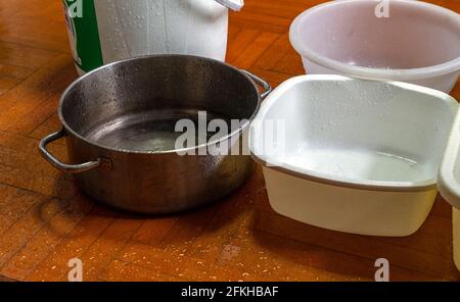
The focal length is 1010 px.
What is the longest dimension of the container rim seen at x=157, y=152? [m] Around 0.27 meters long.
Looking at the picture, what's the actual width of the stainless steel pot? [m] I'd put it at 0.24 meters.
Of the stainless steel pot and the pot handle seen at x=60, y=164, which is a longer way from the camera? The stainless steel pot is the more distant one.
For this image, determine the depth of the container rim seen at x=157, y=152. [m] Around 1.32 meters.
